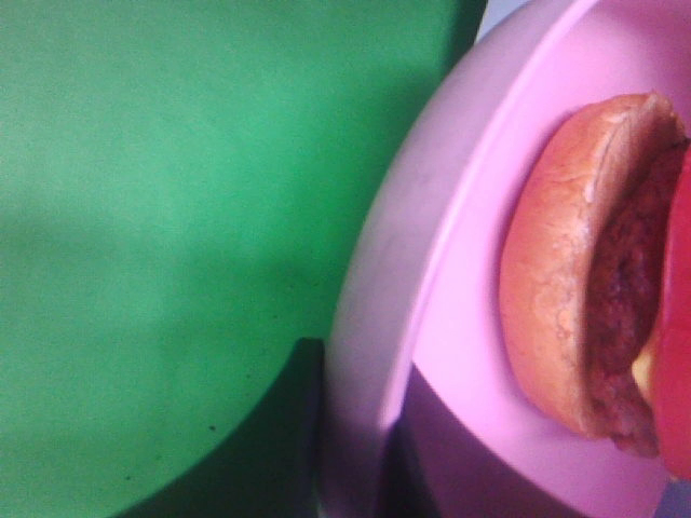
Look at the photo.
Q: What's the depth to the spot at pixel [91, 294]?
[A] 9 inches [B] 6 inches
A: [B] 6 inches
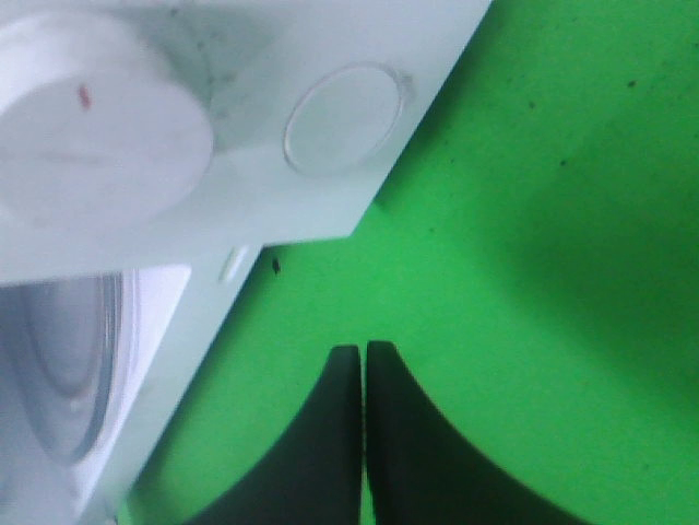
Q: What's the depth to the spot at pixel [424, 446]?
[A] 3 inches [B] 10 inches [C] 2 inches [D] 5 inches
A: [A] 3 inches
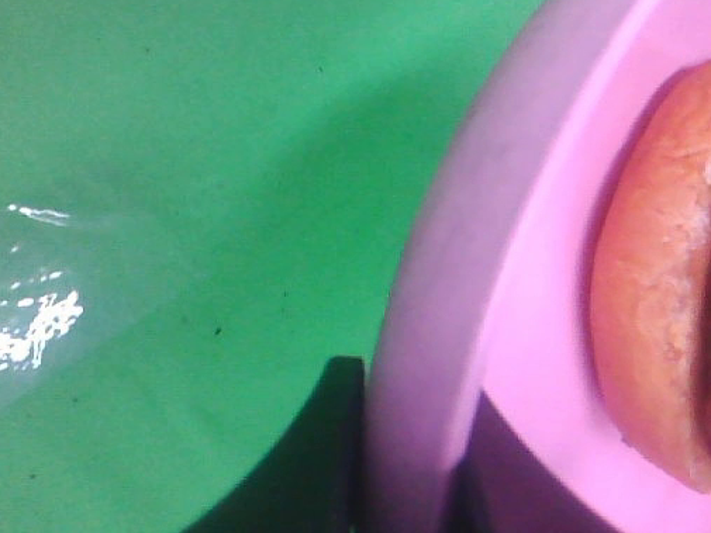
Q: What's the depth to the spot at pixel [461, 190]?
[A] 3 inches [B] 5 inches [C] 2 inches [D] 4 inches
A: [D] 4 inches
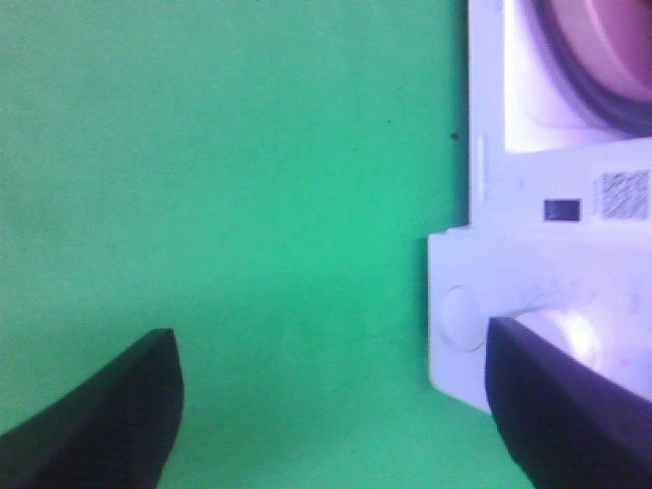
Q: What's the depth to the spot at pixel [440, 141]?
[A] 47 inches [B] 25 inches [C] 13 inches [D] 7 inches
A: [C] 13 inches
